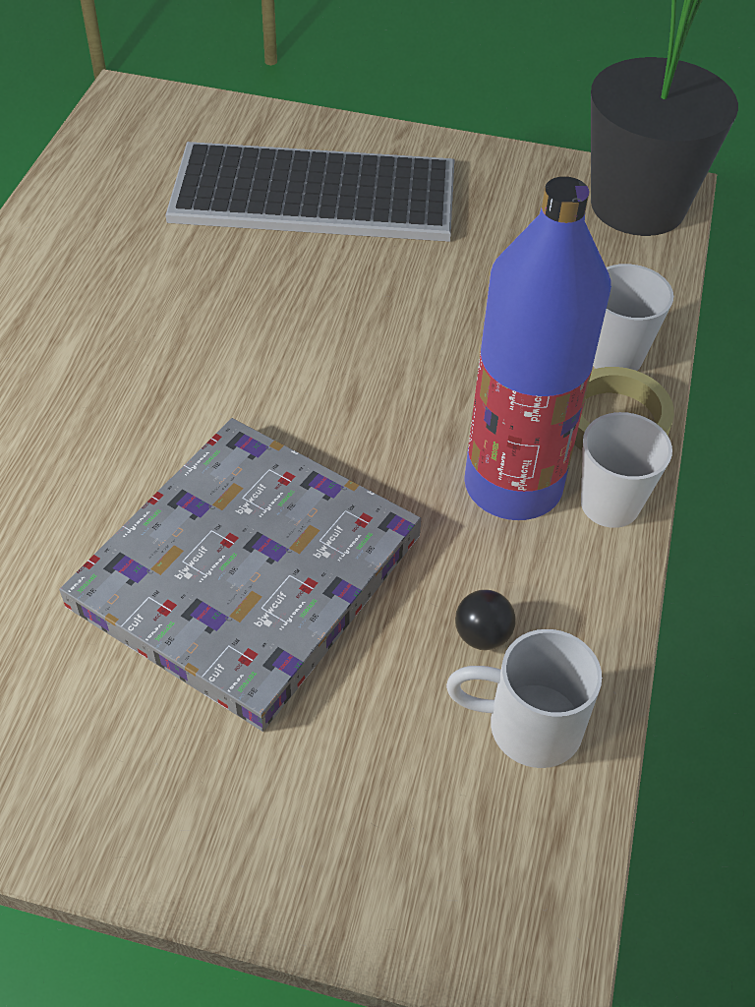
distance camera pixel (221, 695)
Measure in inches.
34.6
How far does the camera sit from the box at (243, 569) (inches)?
37.0
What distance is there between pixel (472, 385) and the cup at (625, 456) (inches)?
6.8
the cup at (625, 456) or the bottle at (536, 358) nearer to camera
bottle
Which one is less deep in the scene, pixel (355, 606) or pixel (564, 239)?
pixel (564, 239)
